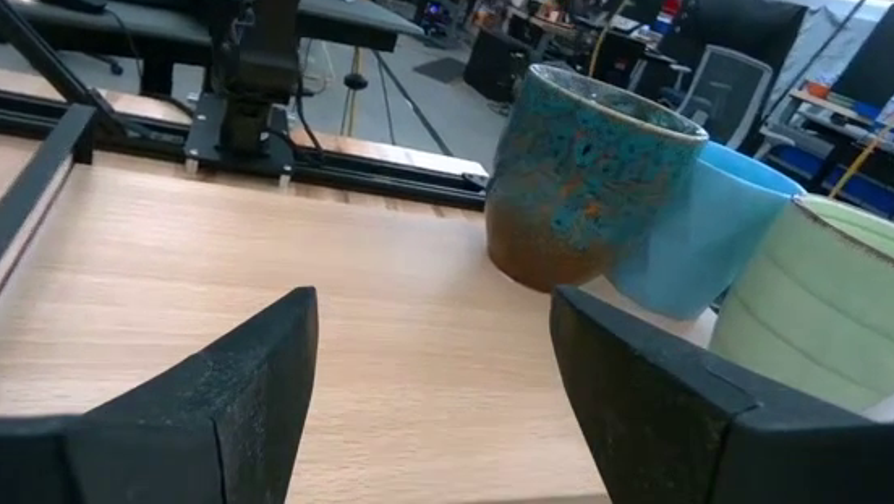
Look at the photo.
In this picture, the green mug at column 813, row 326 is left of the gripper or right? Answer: Right.
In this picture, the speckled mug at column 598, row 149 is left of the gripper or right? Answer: Right.
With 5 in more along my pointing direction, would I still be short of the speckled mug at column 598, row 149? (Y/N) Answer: Y.
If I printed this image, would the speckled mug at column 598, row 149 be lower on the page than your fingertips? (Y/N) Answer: N.
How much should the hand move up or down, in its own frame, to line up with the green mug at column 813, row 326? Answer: 6.8 cm down.
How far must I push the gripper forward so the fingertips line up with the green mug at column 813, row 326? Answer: 9.7 cm.
